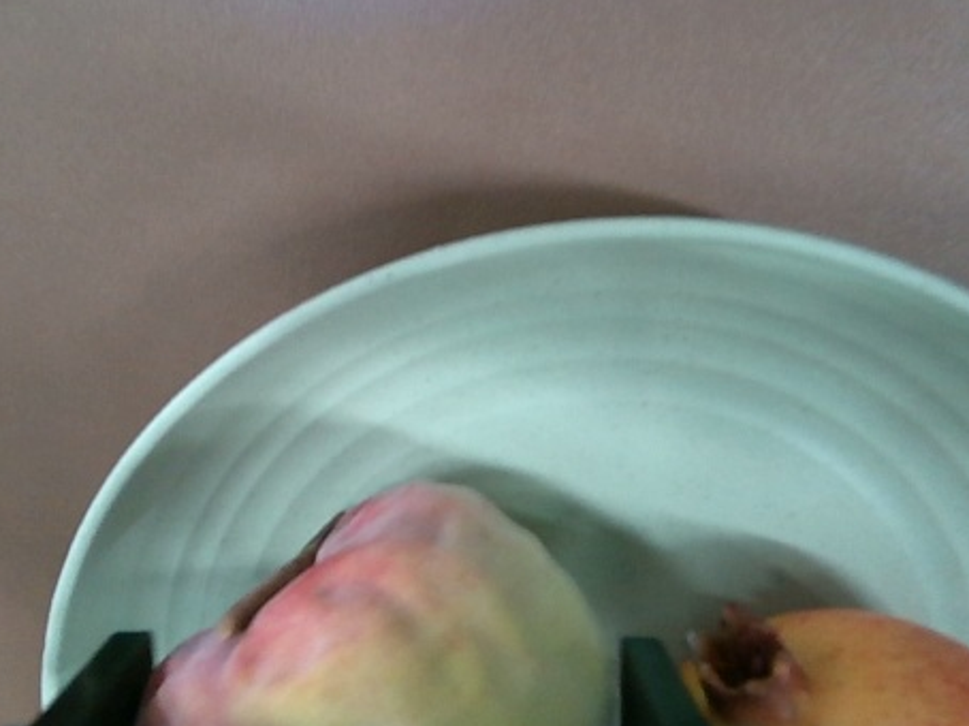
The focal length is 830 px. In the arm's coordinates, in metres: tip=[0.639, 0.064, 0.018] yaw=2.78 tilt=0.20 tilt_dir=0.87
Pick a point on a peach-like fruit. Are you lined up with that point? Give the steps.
Peach-like fruit: pixel (393, 686)
Going straight down, the gripper lands at: (406, 596)
Error right in the image ≈ 0.005 m
Error up in the image ≈ 0.026 m (measured in the arm's xy plane; from this camera angle, the point appears below the landing spot)
Image right, in the arm's axes = (cos(yaw), sin(yaw)) = (cos(2.78), sin(2.78)) = (-0.935, 0.354)
Image up, in the arm's axes = (-sin(yaw), cos(yaw)) = (-0.354, -0.935)
Move = error right * image right + error up * image up = 0.005 * (-0.935, 0.354) + 0.026 * (-0.354, -0.935) = (-0.014, -0.023) m
New position = tip + move = (0.639, 0.064) + (-0.014, -0.023) = (0.625, 0.041) m
Length of the move = sqrt((-0.014)^2 + (-0.023)^2) = 0.027 m
Lined up (within 0.02 m)? 0.027 >= 0.02, so no
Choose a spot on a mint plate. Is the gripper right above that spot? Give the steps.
Mint plate: pixel (615, 379)
Going straight down, the gripper lands at: (406, 596)
Error right in the image ≈ 0.042 m
Error up in the image ≈ 0.055 m
Image right, in the arm's axes = (cos(yaw), sin(yaw)) = (cos(2.78), sin(2.78)) = (-0.935, 0.354)
Image up, in the arm's axes = (-sin(yaw), cos(yaw)) = (-0.354, -0.935)
Move = error right * image right + error up * image up = 0.042 * (-0.935, 0.354) + 0.055 * (-0.354, -0.935) = (-0.059, -0.037) m
New position = tip + move = (0.639, 0.064) + (-0.059, -0.037) = (0.580, 0.027) m
Length of the move = sqrt((-0.059)^2 + (-0.037)^2) = 0.070 m
Lined up (within 0.02 m)? 0.070 >= 0.02, so no
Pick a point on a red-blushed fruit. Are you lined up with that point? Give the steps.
Red-blushed fruit: pixel (914, 707)
Going straight down, the gripper lands at: (406, 596)
Error right in the image ≈ 0.085 m
Error up in the image ≈ 0.015 m (measured in the arm's xy plane; from this camera angle, the point appears below the landing spot)
Image right, in the arm's axes = (cos(yaw), sin(yaw)) = (cos(2.78), sin(2.78)) = (-0.935, 0.354)
Image up, in the arm's axes = (-sin(yaw), cos(yaw)) = (-0.354, -0.935)
Move = error right * image right + error up * image up = 0.085 * (-0.935, 0.354) + 0.015 * (-0.354, -0.935) = (-0.085, 0.016) m
New position = tip + move = (0.639, 0.064) + (-0.085, 0.016) = (0.554, 0.080) m
Length of the move = sqrt((-0.085)^2 + 0.016^2) = 0.086 m
Lined up (within 0.02 m)? 0.086 >= 0.02, so no
